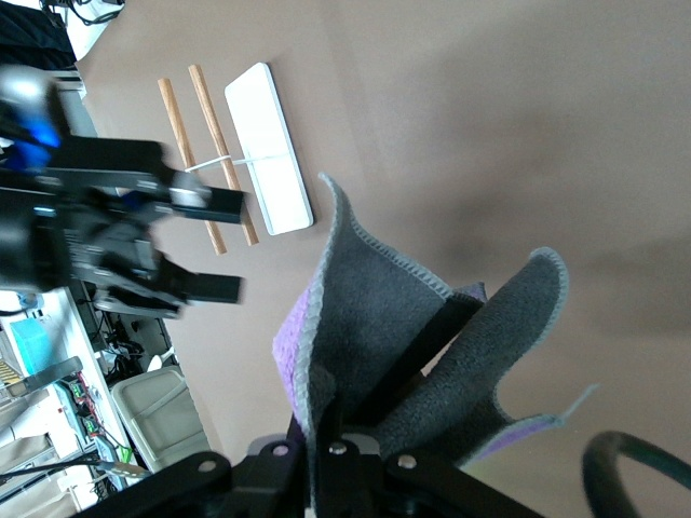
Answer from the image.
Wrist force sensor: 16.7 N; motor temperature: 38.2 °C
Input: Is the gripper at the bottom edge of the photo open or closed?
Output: The gripper is closed on the grey cloth.
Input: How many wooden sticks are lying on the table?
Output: Two sticks
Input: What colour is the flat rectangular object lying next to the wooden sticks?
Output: White
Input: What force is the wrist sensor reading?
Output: The wrist force sensor reads 16.7 N.
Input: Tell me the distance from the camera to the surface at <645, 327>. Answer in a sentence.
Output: I'd say 36.4 centimeters.
